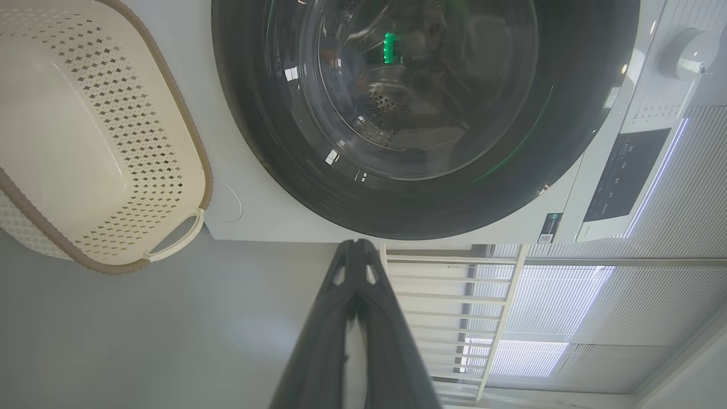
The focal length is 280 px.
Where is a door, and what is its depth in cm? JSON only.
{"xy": [420, 198], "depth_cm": 41.0}
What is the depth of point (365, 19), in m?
0.347
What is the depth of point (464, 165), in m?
0.387
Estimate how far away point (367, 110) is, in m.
0.404
